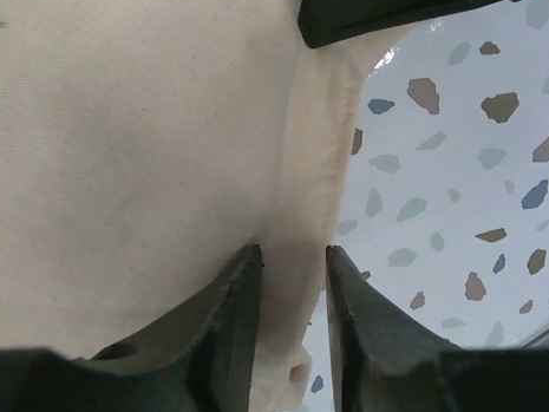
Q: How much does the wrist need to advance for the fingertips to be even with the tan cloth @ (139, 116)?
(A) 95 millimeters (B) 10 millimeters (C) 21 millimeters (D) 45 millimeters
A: (C)
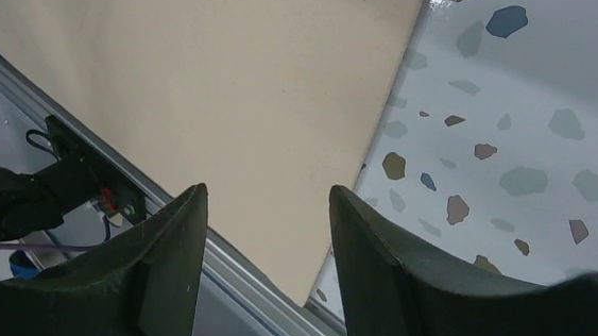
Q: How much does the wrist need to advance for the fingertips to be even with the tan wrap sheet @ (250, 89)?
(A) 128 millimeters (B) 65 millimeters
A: (A)
